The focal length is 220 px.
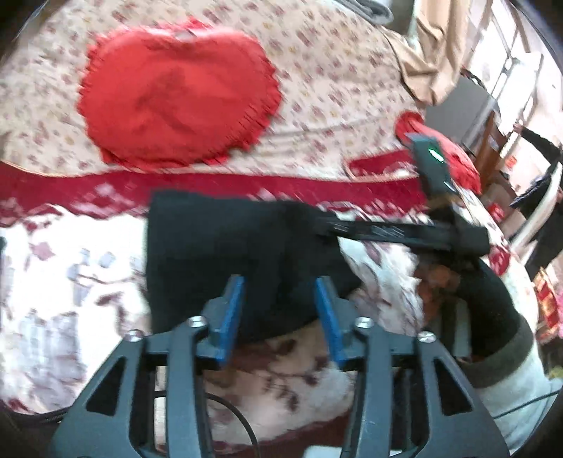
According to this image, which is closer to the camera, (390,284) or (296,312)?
(296,312)

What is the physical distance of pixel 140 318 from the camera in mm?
173

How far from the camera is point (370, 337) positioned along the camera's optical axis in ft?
0.23

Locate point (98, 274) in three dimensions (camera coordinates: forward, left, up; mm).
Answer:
(178, 204, -50)

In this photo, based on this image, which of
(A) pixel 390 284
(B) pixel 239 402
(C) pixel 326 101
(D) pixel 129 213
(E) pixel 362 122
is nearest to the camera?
(B) pixel 239 402

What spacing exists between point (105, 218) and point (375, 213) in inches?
18.64

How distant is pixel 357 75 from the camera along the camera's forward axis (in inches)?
21.29

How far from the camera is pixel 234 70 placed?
31.0 cm

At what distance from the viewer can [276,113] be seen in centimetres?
44.0

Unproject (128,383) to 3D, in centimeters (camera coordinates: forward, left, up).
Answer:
(4.4, 4.8, -4.9)

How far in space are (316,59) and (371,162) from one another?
1.166ft

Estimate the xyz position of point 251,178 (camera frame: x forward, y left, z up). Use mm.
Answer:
(380, 50, 94)

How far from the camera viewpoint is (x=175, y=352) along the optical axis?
61mm

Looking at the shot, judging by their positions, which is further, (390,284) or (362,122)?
(362,122)

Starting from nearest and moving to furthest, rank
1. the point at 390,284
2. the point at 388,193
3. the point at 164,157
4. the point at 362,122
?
the point at 390,284, the point at 164,157, the point at 388,193, the point at 362,122

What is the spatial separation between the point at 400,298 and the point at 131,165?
0.56 m

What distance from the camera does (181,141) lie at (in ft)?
1.16

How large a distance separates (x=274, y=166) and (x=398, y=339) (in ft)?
1.61

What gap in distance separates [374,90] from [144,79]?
700 mm

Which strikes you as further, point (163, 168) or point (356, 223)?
point (163, 168)

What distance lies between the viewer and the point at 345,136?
0.58 meters

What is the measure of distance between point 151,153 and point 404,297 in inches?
20.52

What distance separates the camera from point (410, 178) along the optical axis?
0.49 metres
